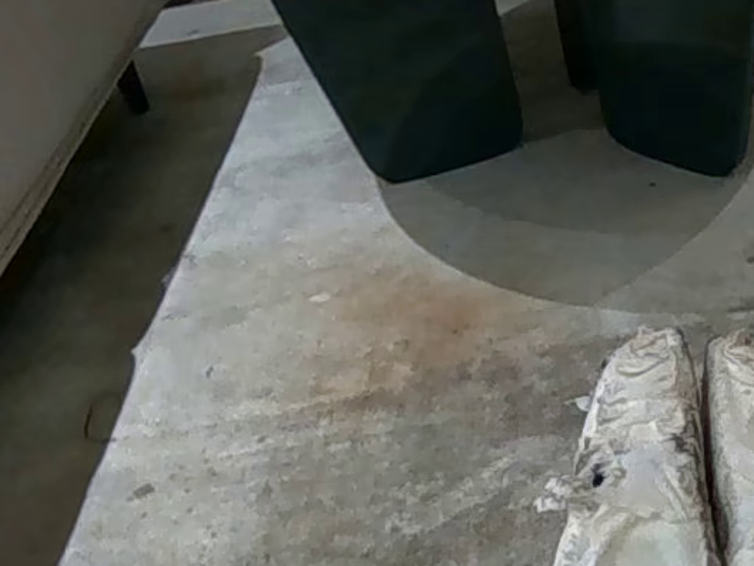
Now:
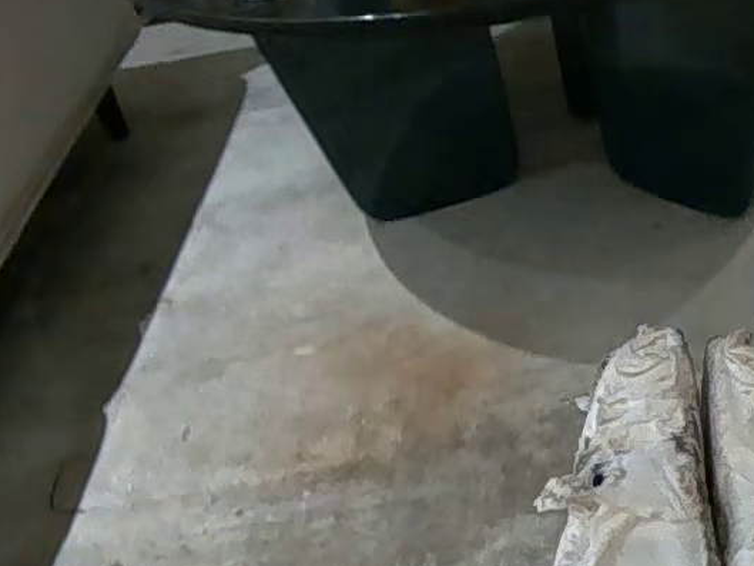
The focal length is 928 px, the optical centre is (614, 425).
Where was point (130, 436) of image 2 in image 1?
[157, 375]
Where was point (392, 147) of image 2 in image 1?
[402, 110]
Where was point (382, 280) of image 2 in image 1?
[392, 235]
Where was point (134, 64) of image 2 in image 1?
[153, 44]
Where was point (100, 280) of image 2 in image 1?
[126, 238]
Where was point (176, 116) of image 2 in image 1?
[193, 91]
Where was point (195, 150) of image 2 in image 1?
[214, 121]
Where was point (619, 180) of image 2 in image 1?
[615, 144]
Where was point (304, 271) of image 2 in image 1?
[319, 228]
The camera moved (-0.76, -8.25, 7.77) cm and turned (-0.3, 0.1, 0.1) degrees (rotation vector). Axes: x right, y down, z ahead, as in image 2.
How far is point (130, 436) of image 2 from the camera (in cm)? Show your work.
Same point in image 1: (157, 375)
Lens distortion: small
Without the rotation = (157, 375) rotated by (0.3, -0.1, -0.1) degrees = (155, 371)
Disparity in y = 371 − 436 = -65 px
Pixels from centre = 371 − 425 = -54 px
Depth = (focal length × move down − pixels from centre × move ahead) / disparity = (928 × (-8.25) − (-54) × 7.77) / (-65) = (-7656 − (-419.58)) / (-65) = -7236.42 / (-65) = 111.3 cm
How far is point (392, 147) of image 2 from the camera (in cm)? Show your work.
Same point in image 1: (402, 110)
Lens distortion: small
Without the rotation = (402, 110) rotated by (0.3, -0.1, -0.1) degrees = (399, 105)
Disparity in y = 105 − 147 = -42 px
Pixels from centre = 105 − 425 = -320 px
Depth = (focal length × move down − pixels from centre × move ahead) / disparity = (928 × (-8.25) − (-320) × 7.77) / (-42) = (-7656 − (-2486.4)) / (-42) = -5169.6 / (-42) = 123.1 cm
